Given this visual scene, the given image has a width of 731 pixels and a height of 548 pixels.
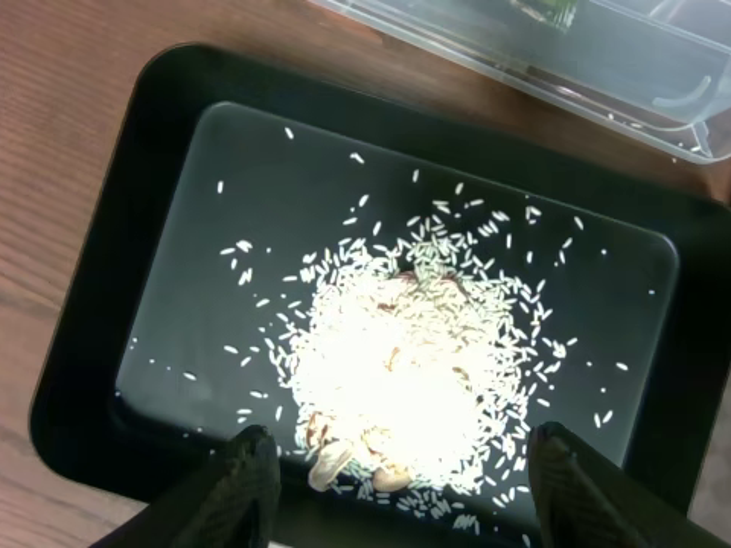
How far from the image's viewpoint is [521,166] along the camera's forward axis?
8.75 inches

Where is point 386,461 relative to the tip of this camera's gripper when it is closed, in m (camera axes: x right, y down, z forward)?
(0.005, 0.055, 0.139)

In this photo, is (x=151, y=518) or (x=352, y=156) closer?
(x=151, y=518)

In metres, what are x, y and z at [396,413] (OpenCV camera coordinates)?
(0.015, 0.066, 0.233)

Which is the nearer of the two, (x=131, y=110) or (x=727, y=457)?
(x=131, y=110)

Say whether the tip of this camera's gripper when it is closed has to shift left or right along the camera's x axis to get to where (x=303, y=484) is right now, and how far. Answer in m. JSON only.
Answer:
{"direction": "left", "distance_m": 0.034}

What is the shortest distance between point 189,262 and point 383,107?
118 mm

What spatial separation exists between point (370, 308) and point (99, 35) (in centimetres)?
19.1

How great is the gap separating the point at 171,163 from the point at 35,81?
0.086 m

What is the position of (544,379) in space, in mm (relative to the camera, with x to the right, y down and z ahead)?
(87, 51, 233)

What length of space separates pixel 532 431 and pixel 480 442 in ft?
0.084

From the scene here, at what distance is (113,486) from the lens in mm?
210

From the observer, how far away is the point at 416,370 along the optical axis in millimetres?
233

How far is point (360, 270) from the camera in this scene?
238 mm

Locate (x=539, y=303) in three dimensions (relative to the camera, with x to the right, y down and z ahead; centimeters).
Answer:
(8.5, 1.4, 23.4)

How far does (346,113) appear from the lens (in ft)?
0.738

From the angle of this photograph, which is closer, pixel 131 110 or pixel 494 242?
pixel 131 110

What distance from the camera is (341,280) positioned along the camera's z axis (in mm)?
238

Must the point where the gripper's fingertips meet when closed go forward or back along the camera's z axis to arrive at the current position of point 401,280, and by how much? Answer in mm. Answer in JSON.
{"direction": "forward", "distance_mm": 141}

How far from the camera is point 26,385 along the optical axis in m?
0.249

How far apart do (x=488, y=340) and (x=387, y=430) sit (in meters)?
0.064

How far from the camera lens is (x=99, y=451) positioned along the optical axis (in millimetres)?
226

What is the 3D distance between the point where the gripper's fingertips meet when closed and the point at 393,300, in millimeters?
142

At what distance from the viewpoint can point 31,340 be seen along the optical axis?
25.0cm

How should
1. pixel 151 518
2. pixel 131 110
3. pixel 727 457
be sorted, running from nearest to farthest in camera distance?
1. pixel 151 518
2. pixel 131 110
3. pixel 727 457

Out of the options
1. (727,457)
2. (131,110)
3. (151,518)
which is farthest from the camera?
(727,457)

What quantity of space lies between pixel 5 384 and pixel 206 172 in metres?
0.142
